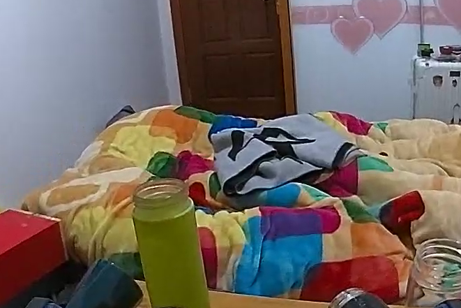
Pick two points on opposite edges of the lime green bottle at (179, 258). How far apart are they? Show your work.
Actual size ≈ 6.0 cm
Opposite edges: (142, 266), (201, 255)
Apparent size = √((201 - 142)² + (266 - 255)²) = 60 px
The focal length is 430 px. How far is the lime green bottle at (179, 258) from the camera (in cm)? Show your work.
Distance = focal length × actual size / apparent size = 430 × 6.0 / 60 = 43.0 cm
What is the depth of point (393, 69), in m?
2.191
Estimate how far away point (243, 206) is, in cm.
96.9
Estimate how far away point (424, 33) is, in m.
2.060
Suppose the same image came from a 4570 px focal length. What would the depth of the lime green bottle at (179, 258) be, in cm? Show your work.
Distance = focal length × actual size / apparent size = 4570 × 6.0 / 60 = 457.0 cm
